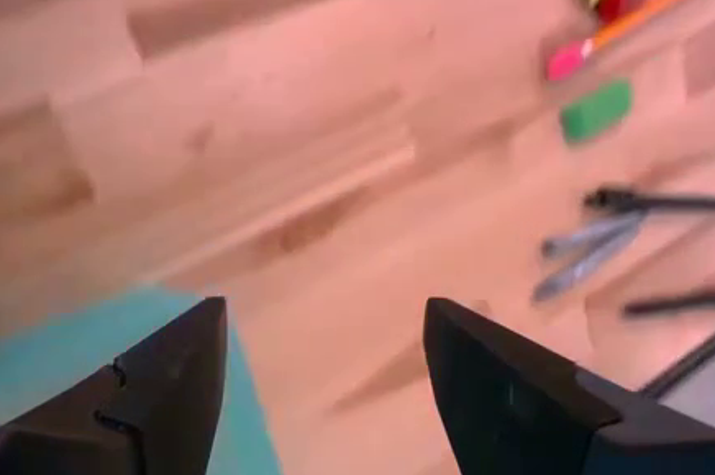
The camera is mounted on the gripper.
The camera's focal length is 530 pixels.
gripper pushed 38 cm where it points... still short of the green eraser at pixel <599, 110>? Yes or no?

No.

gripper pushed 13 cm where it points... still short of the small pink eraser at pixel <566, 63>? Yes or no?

Yes.

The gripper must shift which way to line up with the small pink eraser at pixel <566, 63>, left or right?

Right.

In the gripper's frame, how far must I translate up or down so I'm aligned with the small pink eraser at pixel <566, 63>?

Up by 0.044 m.

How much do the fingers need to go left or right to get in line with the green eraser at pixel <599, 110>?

Right by 0.176 m.

